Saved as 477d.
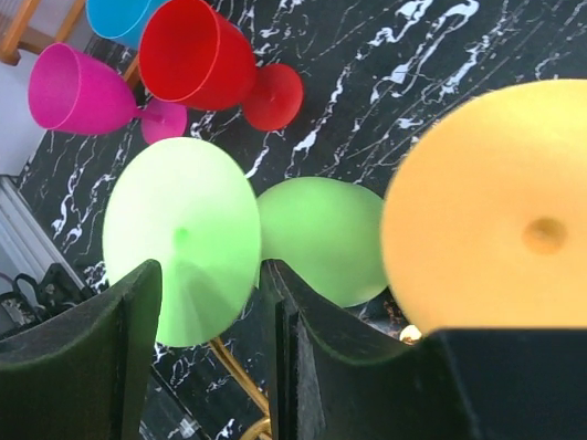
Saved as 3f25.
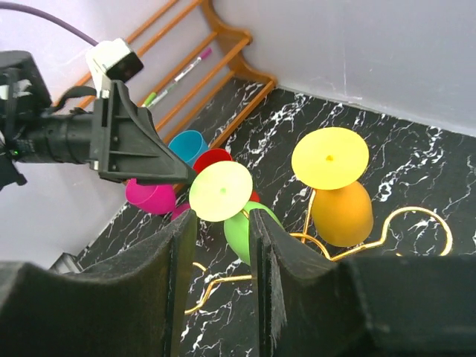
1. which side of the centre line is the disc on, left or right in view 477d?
left
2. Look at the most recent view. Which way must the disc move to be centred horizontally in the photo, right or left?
left
